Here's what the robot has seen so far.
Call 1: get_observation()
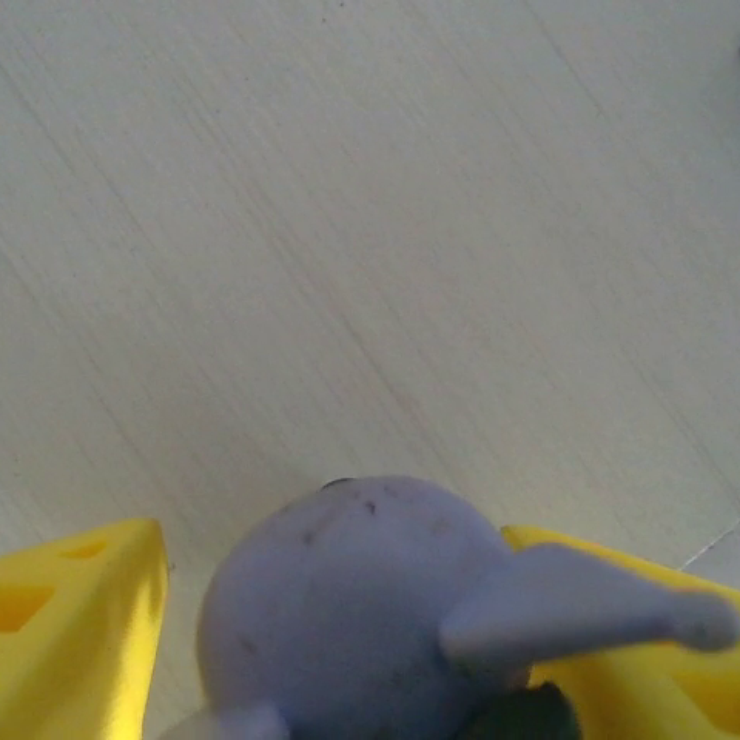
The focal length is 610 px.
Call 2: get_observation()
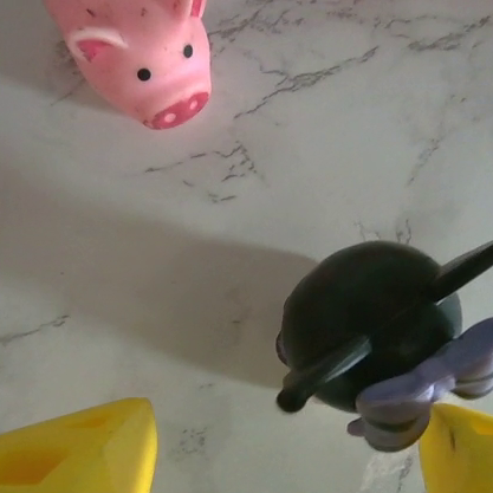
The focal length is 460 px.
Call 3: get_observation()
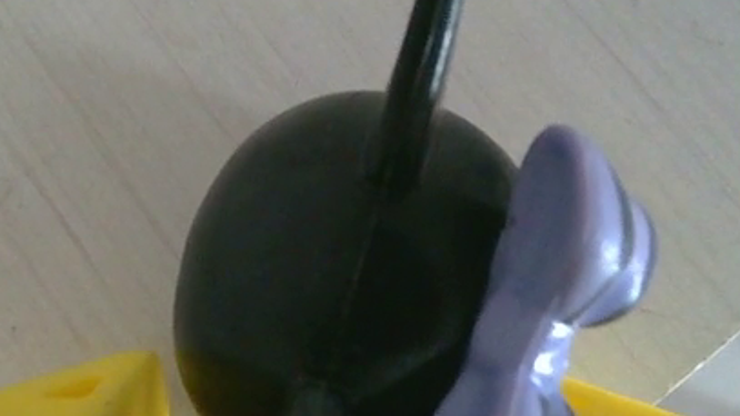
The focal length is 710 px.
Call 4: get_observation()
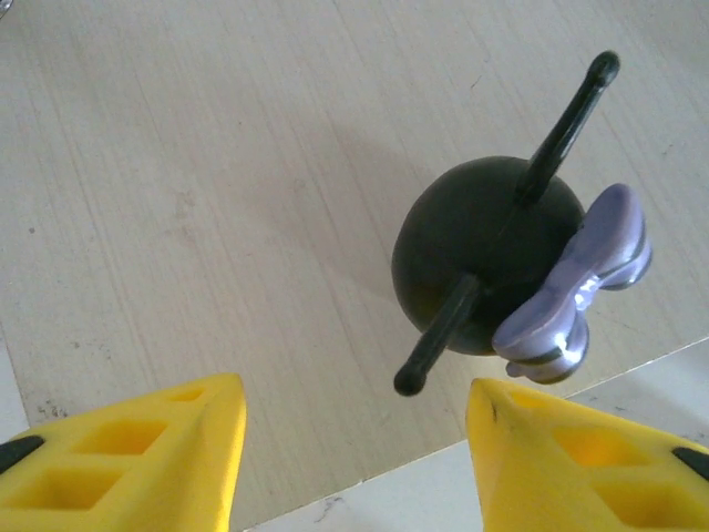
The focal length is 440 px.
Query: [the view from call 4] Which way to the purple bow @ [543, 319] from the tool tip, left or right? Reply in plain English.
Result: To reach the purple bow @ [543, 319], the hand has to go right.
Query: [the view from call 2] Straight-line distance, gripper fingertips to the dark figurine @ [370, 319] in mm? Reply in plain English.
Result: The straight-line distance between the gripper tips and the dark figurine @ [370, 319] is 31 millimetres.
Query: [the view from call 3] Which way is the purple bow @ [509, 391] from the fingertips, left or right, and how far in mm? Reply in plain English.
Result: The lateral shift required before the jaws line up with the purple bow @ [509, 391] is 16 millimetres to the right.
